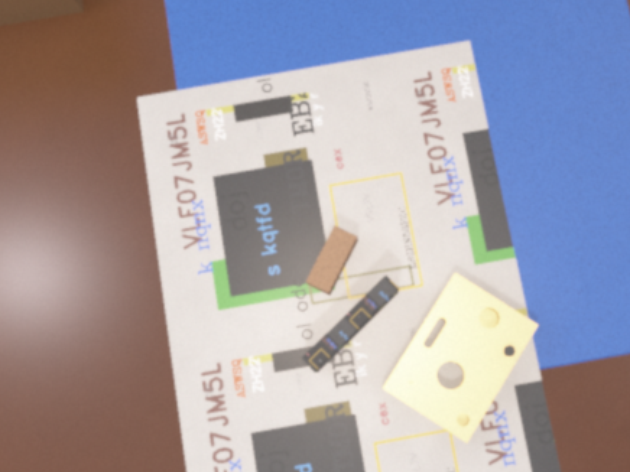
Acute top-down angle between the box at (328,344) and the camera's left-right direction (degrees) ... 44
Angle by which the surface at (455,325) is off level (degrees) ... 0
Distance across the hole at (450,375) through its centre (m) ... 0.03
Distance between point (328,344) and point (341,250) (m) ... 0.12
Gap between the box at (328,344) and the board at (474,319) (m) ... 0.05
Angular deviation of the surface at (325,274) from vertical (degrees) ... 89
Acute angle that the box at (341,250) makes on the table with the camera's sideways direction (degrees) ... 63
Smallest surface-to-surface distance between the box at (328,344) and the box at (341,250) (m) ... 0.03
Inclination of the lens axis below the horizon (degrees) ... 79
